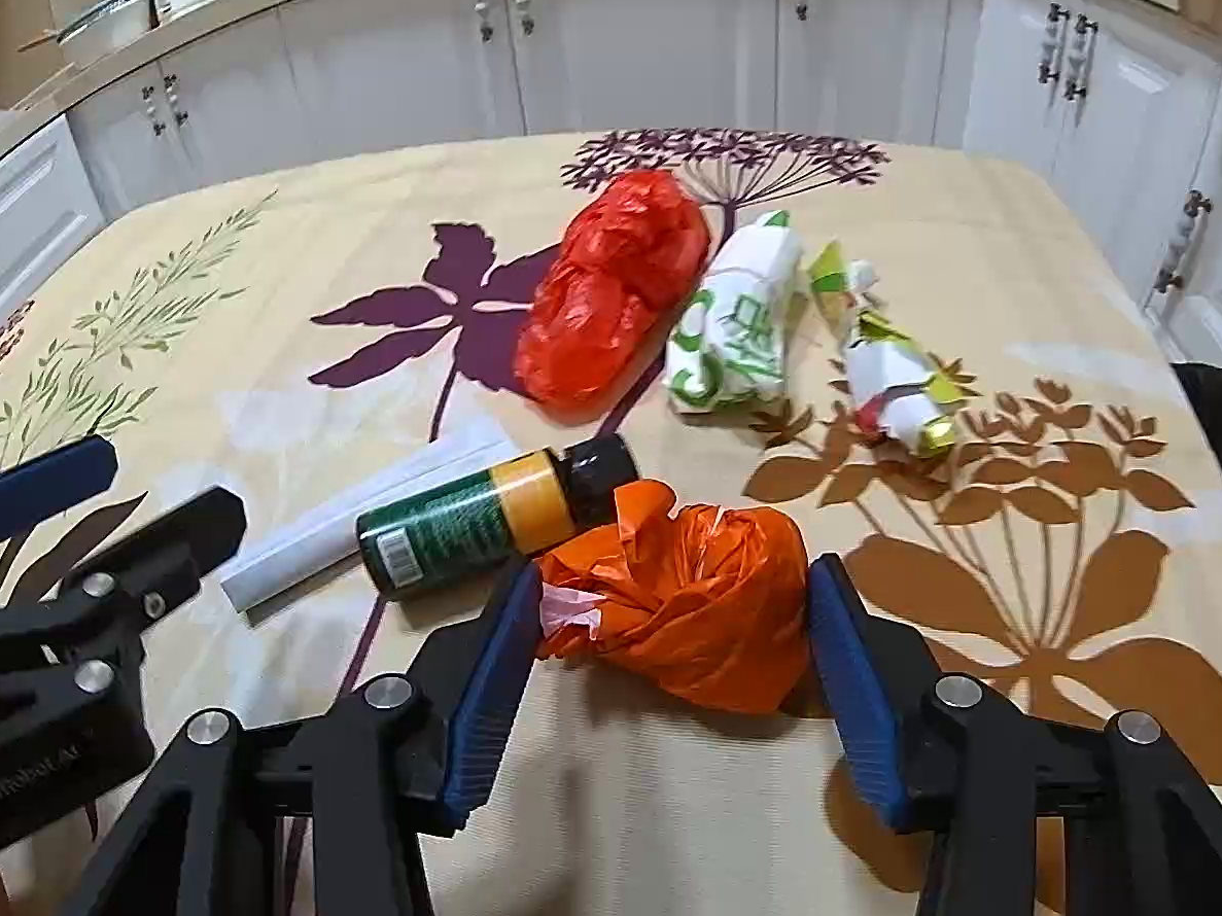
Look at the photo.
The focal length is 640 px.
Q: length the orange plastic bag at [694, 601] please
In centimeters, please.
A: Around 5.2 centimeters.
